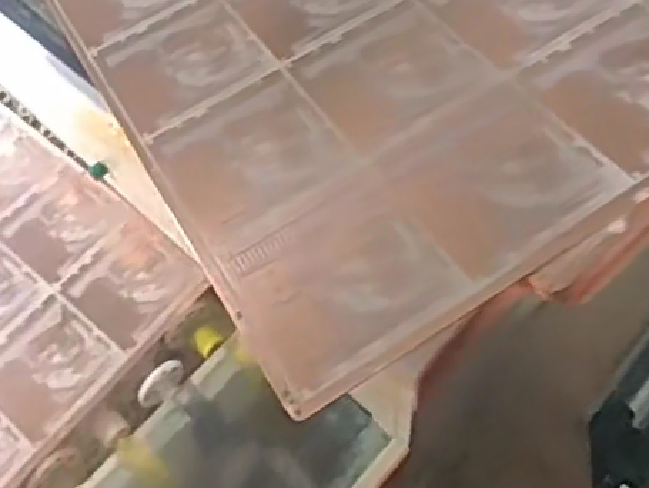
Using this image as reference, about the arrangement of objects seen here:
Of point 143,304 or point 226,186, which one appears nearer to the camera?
point 226,186

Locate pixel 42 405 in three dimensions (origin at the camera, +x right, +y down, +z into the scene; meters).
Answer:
(-0.196, 0.110, 0.574)

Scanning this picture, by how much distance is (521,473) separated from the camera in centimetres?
72.2

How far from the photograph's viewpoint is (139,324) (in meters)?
0.600

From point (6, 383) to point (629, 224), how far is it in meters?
0.439

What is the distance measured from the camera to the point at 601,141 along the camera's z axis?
1.202 feet

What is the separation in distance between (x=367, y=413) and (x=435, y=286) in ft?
0.637

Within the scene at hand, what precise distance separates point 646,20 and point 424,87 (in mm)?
116

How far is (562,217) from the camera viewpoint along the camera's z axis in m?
0.348

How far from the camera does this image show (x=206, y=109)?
16.57 inches

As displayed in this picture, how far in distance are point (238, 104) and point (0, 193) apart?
32.9cm

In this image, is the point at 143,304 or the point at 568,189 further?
the point at 143,304

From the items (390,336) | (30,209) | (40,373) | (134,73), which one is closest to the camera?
(390,336)

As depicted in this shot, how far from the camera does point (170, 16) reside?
46.4cm

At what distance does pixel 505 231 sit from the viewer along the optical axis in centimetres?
34.9

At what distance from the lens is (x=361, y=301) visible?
0.349 meters

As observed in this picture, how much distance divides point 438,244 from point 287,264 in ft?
0.221

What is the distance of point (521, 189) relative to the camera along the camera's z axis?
1.185 feet

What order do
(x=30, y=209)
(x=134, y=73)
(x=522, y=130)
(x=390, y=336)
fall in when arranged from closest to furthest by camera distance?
(x=390, y=336) < (x=522, y=130) < (x=134, y=73) < (x=30, y=209)

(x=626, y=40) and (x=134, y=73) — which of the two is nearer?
(x=626, y=40)

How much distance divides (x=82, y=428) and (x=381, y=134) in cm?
33.8

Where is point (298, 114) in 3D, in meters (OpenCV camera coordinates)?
(-0.013, -0.066, 0.407)

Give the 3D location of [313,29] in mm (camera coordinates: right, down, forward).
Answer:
(-6, -120, 440)
